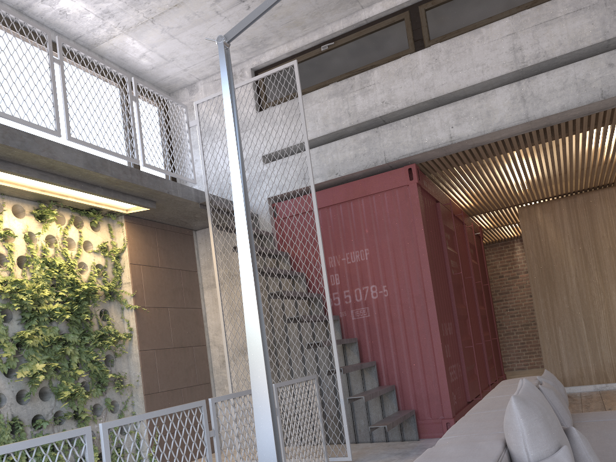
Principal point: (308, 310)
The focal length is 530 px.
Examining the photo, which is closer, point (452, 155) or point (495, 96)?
point (495, 96)

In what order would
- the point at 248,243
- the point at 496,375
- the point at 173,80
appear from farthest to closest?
the point at 496,375, the point at 173,80, the point at 248,243

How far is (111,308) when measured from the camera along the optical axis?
5.95 m

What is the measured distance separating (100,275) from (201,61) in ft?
10.2

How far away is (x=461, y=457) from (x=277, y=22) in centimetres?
591

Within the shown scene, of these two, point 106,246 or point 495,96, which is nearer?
point 495,96

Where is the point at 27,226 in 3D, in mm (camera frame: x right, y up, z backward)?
(-2726, 818, -5135)

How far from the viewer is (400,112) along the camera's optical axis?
6061 millimetres

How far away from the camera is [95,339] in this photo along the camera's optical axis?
561 cm

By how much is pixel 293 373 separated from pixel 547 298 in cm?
486

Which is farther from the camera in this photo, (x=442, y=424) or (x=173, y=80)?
(x=173, y=80)

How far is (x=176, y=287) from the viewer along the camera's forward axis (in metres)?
6.70

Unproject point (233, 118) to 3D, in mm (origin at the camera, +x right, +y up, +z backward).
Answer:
(-338, 867, -2379)

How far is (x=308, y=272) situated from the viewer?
6.61 metres

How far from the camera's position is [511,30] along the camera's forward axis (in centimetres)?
544

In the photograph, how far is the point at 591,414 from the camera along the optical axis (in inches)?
158

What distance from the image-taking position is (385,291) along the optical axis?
6.16 m

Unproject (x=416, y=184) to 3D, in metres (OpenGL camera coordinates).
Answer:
(1.23, 1.42, -5.98)

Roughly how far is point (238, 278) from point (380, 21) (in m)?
3.53

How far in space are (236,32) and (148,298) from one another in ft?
14.0

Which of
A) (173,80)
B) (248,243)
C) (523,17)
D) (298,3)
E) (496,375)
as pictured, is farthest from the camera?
(496,375)

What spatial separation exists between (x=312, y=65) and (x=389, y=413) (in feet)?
14.3

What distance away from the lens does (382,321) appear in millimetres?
6172
